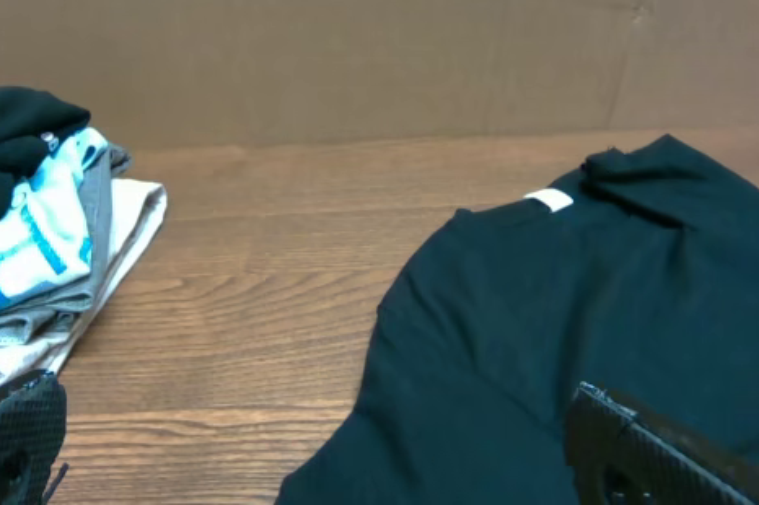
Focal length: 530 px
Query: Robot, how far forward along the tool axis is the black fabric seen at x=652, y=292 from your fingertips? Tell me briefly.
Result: 235 millimeters along the approach axis.
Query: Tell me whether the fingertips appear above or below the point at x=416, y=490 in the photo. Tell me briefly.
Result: The fingertips appear above the point at x=416, y=490 in the photo.
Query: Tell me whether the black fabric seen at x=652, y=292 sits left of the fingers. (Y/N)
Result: N
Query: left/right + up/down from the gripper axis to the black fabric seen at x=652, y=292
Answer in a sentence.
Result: It's 232 millimeters right and 139 millimeters down in the gripper's frame.
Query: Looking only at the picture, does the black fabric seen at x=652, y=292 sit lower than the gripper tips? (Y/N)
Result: N.
